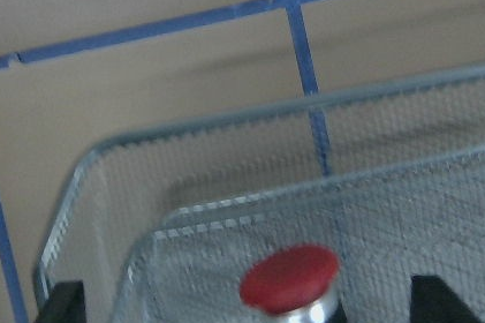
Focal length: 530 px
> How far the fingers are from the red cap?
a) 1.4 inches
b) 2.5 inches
b
